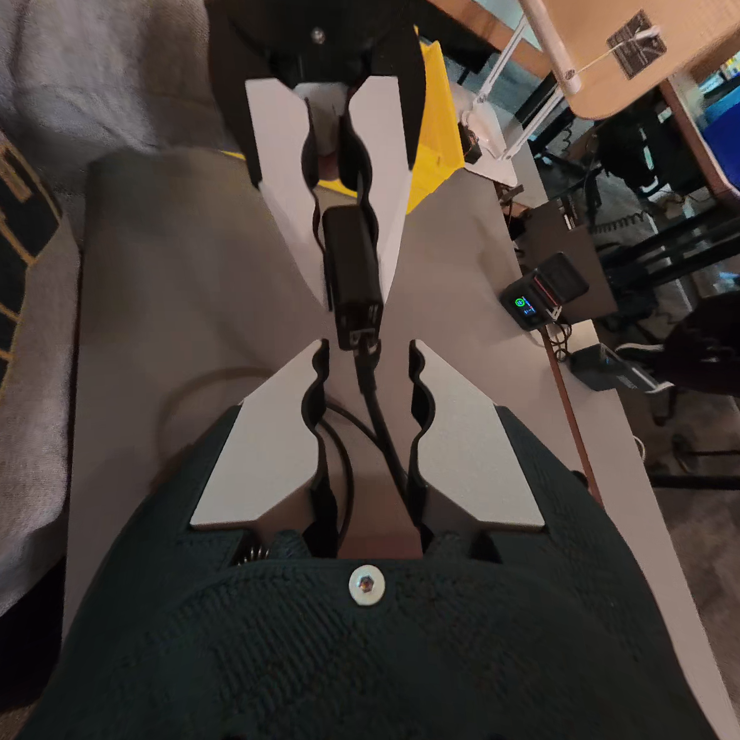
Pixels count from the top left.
Question: How far from the camera would you say point (127, 444) is?
a) 14.8 centimeters
b) 23.0 centimeters
Answer: b)

Question: Depth of point (481, 533) from the viewer?
a) 13.1 centimeters
b) 57.0 centimeters
c) 6.3 centimeters
d) 27.3 centimeters
Answer: c)

Question: What's the distance to point (392, 169) from the camera position?
a) 5.3 centimeters
b) 8.8 centimeters
c) 14.6 centimeters
Answer: c)

Question: Which has the lower depth value, point (17, 416) or point (395, 133)?
a) point (395, 133)
b) point (17, 416)
Answer: a)

Question: Distance between point (395, 133) and point (127, 444) please
a) 53.0 centimeters
b) 26.7 centimeters
Answer: b)

